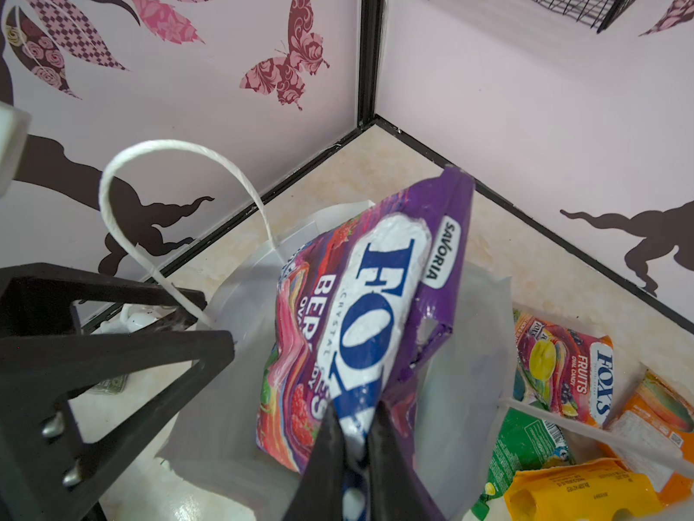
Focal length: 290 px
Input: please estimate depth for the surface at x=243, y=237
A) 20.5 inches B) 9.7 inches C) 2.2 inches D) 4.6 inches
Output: A) 20.5 inches
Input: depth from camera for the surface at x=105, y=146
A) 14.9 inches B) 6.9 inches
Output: A) 14.9 inches
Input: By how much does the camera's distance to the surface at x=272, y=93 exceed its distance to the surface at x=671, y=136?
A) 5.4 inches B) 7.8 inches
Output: A) 5.4 inches
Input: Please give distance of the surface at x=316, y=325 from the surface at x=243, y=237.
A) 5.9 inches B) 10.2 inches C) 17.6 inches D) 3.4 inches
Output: C) 17.6 inches
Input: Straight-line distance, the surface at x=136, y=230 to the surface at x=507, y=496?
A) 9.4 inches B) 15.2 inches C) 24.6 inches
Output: C) 24.6 inches
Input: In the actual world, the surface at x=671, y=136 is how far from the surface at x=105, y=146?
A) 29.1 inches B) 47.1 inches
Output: A) 29.1 inches
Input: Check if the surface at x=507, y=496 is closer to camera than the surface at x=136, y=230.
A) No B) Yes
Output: B) Yes
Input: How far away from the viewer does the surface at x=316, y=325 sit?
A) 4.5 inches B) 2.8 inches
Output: A) 4.5 inches
